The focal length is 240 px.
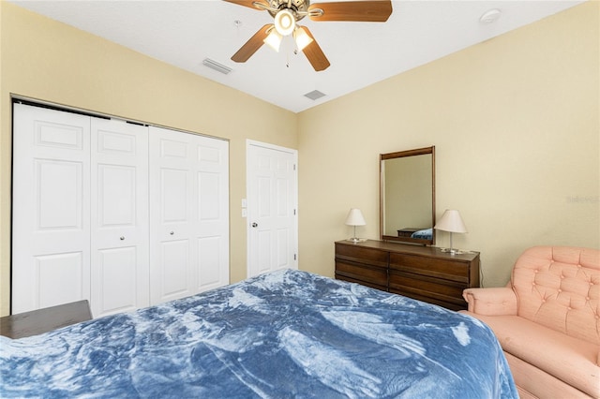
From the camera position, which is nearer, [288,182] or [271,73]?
[271,73]

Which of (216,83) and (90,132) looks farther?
(216,83)

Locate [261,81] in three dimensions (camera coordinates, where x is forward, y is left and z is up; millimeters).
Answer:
(3051, 496, 1499)

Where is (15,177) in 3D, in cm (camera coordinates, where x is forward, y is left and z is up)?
(188, 223, 17)

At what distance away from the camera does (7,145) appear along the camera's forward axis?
1.83 m

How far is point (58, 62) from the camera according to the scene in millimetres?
2047

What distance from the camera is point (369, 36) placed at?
2.20 metres

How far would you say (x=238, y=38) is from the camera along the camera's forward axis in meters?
2.24

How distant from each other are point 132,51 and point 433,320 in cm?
338

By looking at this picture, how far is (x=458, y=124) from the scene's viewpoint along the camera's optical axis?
2.46m

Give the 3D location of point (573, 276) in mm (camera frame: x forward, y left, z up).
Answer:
(1652, -1885, -534)

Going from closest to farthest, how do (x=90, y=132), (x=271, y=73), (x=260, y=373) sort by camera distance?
1. (x=260, y=373)
2. (x=90, y=132)
3. (x=271, y=73)

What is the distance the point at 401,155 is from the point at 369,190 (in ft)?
1.98

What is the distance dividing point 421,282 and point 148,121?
10.5ft

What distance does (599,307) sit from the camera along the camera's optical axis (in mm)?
1505

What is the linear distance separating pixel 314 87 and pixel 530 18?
83.0 inches

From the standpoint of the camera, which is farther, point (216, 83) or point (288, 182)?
point (288, 182)

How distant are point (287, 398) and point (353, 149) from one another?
3056mm

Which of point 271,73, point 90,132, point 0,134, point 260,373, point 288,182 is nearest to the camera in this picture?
point 260,373

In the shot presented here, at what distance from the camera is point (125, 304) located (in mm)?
2387

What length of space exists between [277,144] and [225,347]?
3185mm

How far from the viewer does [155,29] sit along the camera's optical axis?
7.02 ft

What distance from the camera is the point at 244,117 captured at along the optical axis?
3.38 m
